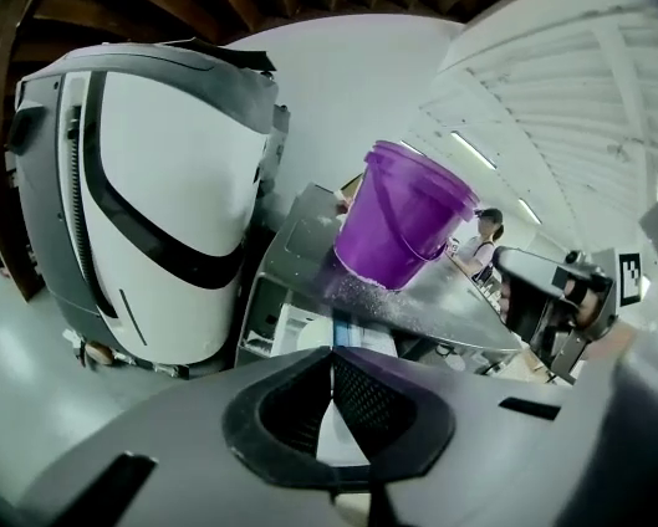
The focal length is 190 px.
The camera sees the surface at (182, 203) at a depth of 26.9cm.
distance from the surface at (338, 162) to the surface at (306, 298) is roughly 144.8cm
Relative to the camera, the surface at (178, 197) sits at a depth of 25.9cm.
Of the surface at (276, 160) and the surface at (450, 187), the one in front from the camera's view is the surface at (450, 187).
